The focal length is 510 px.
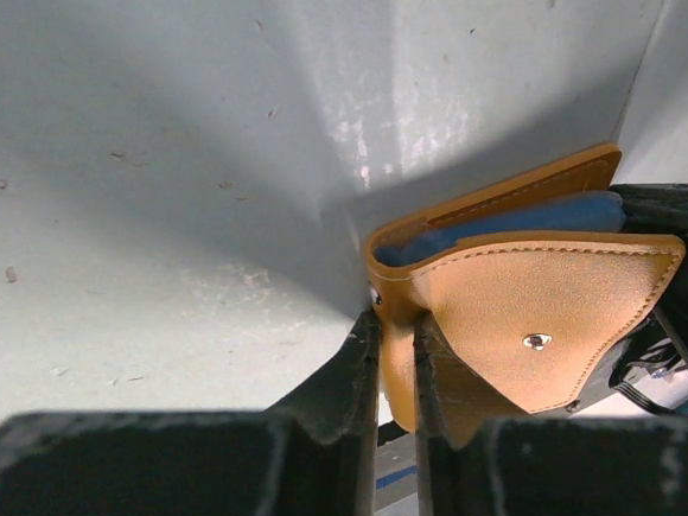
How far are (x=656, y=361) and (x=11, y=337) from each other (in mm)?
315

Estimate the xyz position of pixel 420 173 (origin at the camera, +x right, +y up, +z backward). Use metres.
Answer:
(0.017, 0.019, -0.112)

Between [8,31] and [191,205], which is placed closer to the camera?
[8,31]

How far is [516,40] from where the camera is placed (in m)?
0.093

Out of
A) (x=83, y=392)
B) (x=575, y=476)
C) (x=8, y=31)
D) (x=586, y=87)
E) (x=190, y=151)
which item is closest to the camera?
(x=575, y=476)

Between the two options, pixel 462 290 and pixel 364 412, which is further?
pixel 462 290

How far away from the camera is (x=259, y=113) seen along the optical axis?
8.7 centimetres

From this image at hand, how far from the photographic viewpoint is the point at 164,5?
7.0 cm

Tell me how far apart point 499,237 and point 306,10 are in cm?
6.7

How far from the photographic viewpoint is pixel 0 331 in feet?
0.347

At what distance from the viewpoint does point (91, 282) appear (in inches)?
4.11

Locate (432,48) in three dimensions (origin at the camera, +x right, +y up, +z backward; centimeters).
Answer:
(1.6, 3.7, -8.9)

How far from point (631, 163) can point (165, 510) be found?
15.0cm

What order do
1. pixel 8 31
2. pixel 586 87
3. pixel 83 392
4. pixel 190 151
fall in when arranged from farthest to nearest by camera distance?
pixel 83 392, pixel 586 87, pixel 190 151, pixel 8 31

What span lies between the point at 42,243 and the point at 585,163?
120mm

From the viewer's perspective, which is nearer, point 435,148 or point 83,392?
point 435,148

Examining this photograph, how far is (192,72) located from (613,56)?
0.087 metres

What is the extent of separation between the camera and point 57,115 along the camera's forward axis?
0.077 m

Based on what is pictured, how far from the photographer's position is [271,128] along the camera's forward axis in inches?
3.56

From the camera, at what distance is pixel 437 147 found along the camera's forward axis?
108mm

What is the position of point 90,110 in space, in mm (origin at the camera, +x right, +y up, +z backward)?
(-36, 21, -78)

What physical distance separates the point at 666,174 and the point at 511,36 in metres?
0.095

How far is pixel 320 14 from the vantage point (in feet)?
0.255
